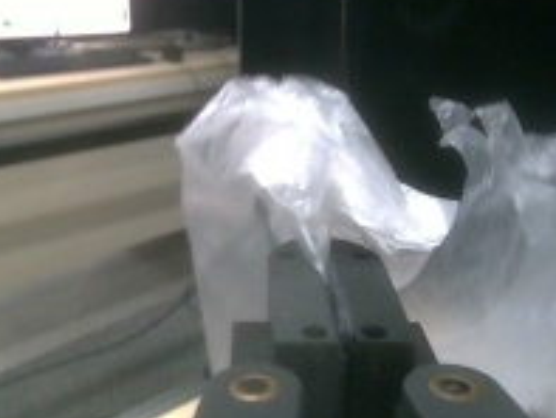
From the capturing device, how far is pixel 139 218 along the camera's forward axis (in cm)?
176.7

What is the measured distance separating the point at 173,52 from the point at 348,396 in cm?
187.7

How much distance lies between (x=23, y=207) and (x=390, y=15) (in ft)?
3.36

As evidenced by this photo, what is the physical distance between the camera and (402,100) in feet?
5.13

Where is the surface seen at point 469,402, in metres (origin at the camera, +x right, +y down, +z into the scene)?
(0.022, 0.022, 0.069)

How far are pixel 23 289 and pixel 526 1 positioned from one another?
5.279ft

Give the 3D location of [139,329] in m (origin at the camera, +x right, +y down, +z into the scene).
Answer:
(-0.418, 0.363, 1.814)

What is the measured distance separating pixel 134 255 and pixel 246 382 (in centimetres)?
218.4

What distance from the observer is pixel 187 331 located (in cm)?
182.5

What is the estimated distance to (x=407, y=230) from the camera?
0.444 feet

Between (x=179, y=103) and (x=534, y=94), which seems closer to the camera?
(x=534, y=94)

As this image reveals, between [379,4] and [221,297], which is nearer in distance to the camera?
[221,297]

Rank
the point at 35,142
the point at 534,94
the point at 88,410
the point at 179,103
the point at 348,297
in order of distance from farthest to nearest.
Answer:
the point at 179,103, the point at 88,410, the point at 534,94, the point at 35,142, the point at 348,297

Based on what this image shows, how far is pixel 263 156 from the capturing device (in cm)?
13.5

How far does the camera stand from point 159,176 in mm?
1767

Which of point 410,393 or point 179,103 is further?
point 179,103

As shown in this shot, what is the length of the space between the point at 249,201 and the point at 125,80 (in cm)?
152.7

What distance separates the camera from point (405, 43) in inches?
60.22

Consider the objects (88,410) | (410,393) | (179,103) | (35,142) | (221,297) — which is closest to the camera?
(410,393)

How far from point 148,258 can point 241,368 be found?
2.17 m

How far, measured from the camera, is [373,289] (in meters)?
0.10

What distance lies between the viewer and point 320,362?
8.0 cm

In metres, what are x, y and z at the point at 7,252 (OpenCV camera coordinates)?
(-0.681, 0.110, 1.507)
